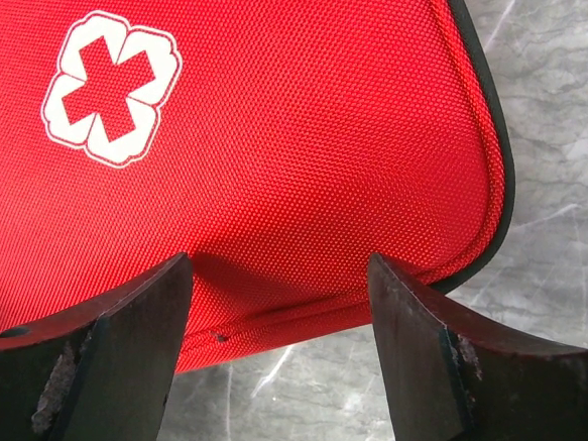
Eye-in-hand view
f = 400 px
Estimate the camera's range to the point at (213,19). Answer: around 15 cm
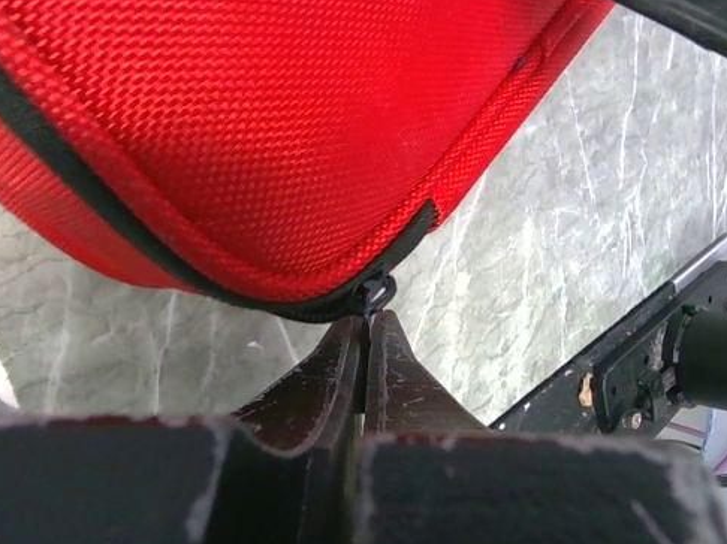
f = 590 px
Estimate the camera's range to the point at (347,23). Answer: around 10 cm
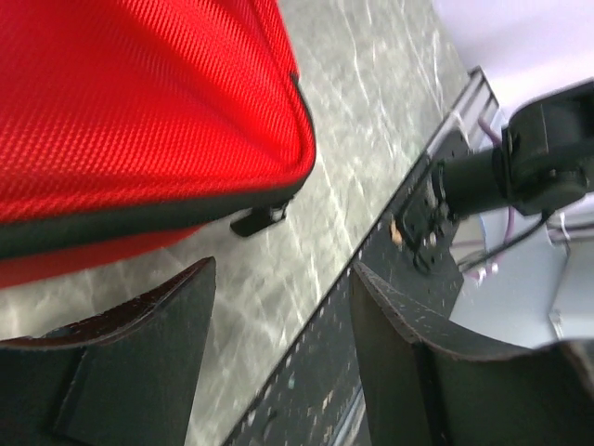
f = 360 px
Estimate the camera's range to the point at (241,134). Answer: around 12 cm
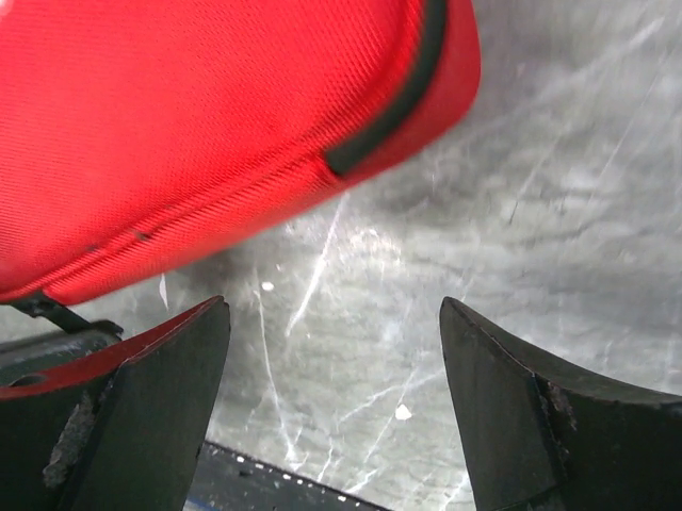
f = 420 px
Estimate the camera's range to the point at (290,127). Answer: around 12 cm
